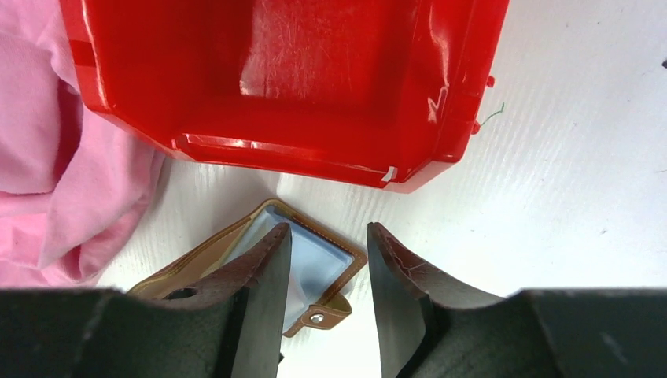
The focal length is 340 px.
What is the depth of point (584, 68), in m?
0.161
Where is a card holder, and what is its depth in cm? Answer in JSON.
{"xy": [327, 260], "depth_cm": 22.5}
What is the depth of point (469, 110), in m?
0.099
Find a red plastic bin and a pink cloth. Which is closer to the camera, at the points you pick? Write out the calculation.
Red plastic bin: at (327, 90), depth ~ 17.5 cm
Pink cloth: at (79, 171), depth ~ 15.4 cm
Depths: 15.4 < 17.5
Closer: pink cloth
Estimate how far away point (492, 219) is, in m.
0.206
